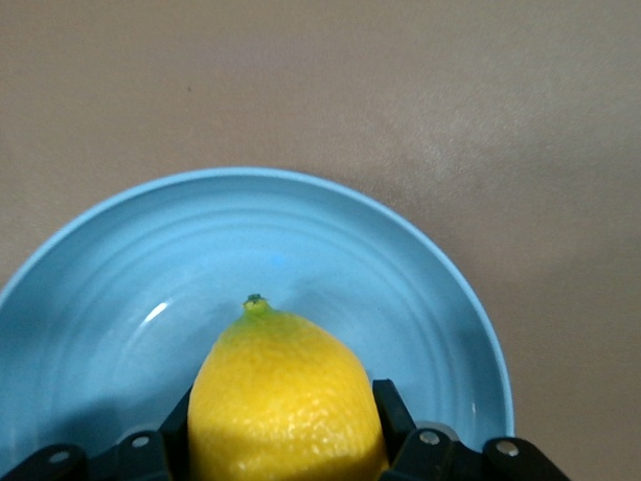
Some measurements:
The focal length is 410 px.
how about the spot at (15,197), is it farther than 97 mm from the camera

yes

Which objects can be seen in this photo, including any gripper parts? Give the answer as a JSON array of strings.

["lemon", "plate", "gripper fingers", "brown surface"]

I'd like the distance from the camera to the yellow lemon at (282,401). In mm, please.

103

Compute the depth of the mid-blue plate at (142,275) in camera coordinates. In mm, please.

146

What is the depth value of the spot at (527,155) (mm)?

168

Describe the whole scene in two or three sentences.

A yellow lemon with a greenish stem end sits between the black fingers of a gripper at the bottom of the view. Behind it is a round, glossy light blue plate resting on a plain brown surface.

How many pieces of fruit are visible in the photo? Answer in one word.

One

